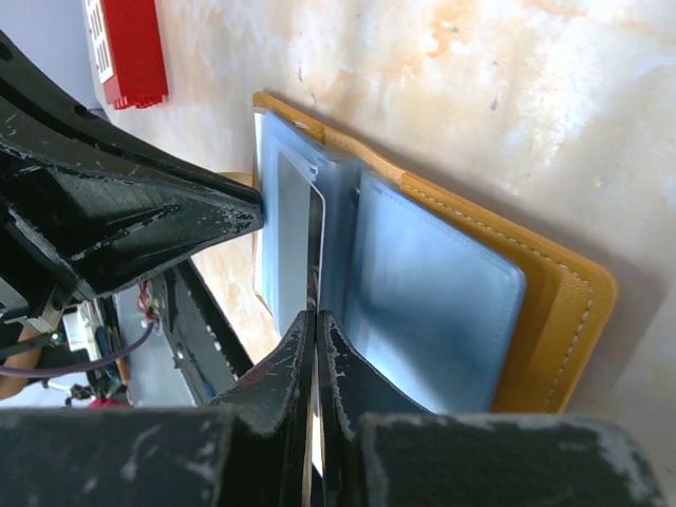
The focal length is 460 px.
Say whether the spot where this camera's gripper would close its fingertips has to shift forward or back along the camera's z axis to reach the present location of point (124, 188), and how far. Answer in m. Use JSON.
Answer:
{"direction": "forward", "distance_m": 0.028}

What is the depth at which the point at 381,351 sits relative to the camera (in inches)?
5.65

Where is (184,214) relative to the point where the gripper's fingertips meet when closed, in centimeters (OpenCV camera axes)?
(-5.8, -3.8, 4.1)

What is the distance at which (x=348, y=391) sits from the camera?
82 mm

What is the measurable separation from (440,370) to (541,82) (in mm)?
71

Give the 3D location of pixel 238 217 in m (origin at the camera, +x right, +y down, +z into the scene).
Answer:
(-0.042, -0.015, 0.193)

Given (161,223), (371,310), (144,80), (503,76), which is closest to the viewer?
(503,76)

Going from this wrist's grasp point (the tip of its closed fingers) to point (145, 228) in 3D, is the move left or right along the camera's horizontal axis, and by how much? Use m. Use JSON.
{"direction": "left", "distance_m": 0.075}

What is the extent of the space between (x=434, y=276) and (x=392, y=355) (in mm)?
35

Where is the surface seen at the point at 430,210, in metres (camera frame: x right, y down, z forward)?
(0.024, -0.011, 0.119)

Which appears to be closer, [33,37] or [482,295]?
[482,295]

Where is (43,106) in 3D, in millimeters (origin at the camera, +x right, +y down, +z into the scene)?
(-109, -54, 165)

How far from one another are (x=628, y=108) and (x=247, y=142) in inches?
6.68

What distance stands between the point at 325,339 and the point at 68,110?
5.50 inches

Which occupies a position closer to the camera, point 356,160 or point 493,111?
point 493,111

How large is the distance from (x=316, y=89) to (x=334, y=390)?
0.373 feet

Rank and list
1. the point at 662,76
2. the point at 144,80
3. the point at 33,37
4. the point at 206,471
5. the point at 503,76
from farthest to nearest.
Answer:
the point at 33,37, the point at 144,80, the point at 503,76, the point at 662,76, the point at 206,471

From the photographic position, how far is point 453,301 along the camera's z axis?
11.1 cm

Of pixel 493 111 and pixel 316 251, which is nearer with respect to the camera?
pixel 493 111

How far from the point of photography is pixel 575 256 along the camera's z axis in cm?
9.1

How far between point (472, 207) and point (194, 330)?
0.32 m

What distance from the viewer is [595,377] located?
0.314 ft

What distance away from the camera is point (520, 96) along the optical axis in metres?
0.10

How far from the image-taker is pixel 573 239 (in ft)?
0.31

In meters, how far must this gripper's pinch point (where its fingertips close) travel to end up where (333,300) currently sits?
0.01

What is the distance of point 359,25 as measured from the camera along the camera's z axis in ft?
0.44

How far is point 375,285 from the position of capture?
140mm
